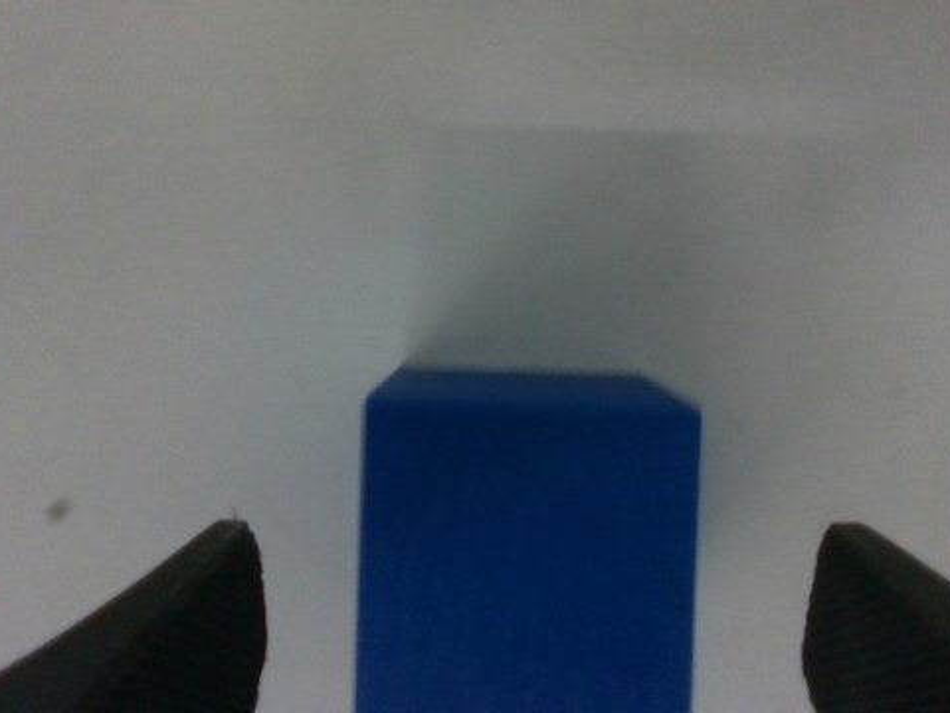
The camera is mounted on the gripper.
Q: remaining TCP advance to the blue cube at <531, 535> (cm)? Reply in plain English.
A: Measured along the approach axis, the fingertips are short of the blue cube at <531, 535> by 0.8 cm.
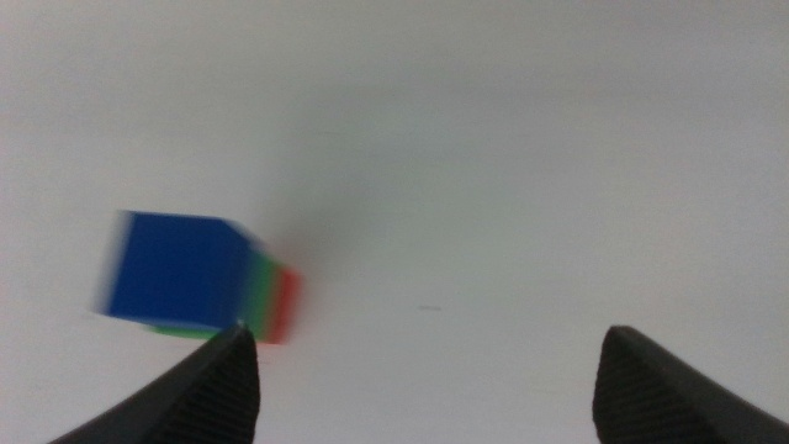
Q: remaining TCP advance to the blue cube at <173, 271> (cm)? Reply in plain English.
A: Measured along the approach axis, the fingertips are short of the blue cube at <173, 271> by 13.7 cm.
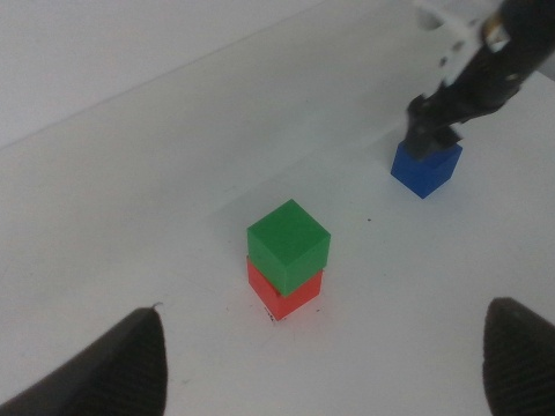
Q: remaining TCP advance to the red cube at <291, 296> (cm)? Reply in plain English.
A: Measured along the approach axis, the fingertips are short of the red cube at <291, 296> by 30.6 cm.
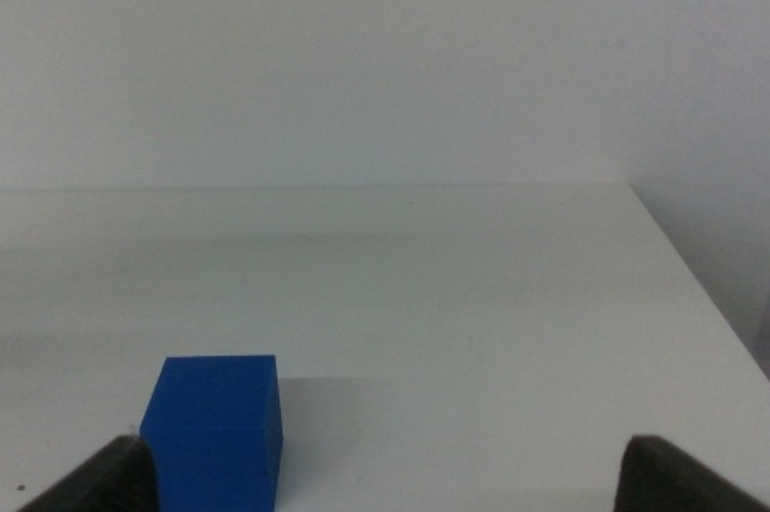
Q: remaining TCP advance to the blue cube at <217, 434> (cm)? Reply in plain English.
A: Measured along the approach axis, the fingertips are short of the blue cube at <217, 434> by 15.2 cm.
